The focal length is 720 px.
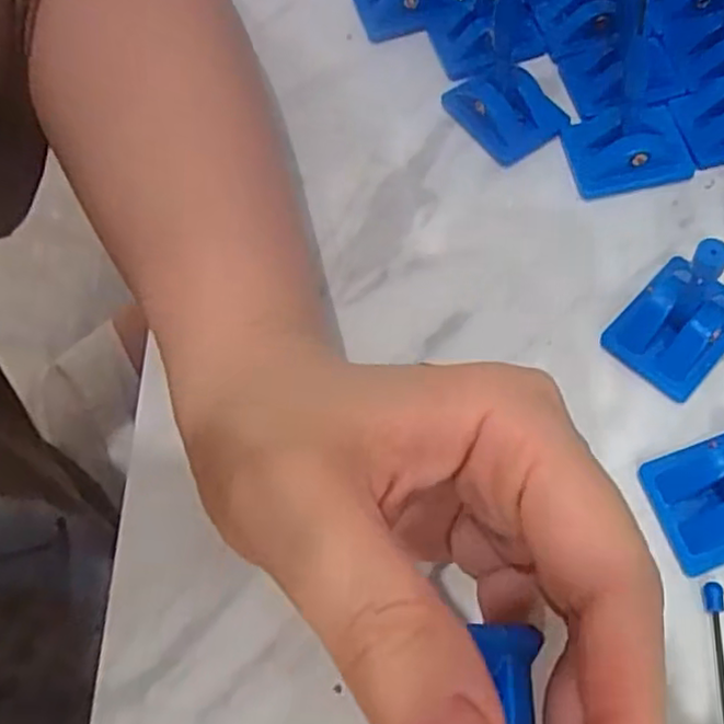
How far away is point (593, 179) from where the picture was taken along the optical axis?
25.6 centimetres

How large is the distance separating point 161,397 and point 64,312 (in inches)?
26.14

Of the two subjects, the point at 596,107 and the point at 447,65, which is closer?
the point at 596,107

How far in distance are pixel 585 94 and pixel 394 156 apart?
0.08m

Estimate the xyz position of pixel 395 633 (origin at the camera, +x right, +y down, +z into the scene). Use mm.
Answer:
(6, 43, 117)

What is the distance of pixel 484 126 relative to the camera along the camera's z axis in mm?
277

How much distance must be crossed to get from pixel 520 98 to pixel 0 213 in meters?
0.23

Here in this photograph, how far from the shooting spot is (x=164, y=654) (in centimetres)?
22.0

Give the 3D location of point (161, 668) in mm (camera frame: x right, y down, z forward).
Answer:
(-53, 85, 218)

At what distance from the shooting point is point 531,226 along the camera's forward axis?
25.3cm

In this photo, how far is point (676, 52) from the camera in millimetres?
271

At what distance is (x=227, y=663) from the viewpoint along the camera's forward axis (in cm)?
21.5

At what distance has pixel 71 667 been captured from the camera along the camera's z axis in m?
0.38

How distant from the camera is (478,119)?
0.28 metres

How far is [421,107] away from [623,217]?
0.10m

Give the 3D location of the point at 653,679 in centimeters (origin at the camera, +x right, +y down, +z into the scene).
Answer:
(4.9, 5.3, 11.7)

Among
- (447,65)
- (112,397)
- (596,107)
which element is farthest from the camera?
(112,397)

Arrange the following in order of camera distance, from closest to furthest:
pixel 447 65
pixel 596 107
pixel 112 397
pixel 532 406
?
pixel 532 406, pixel 596 107, pixel 447 65, pixel 112 397

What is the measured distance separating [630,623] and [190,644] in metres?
0.14

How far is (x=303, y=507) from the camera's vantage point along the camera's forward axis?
13.0 cm

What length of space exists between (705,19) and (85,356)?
40.9 centimetres

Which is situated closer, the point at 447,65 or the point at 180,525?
the point at 180,525
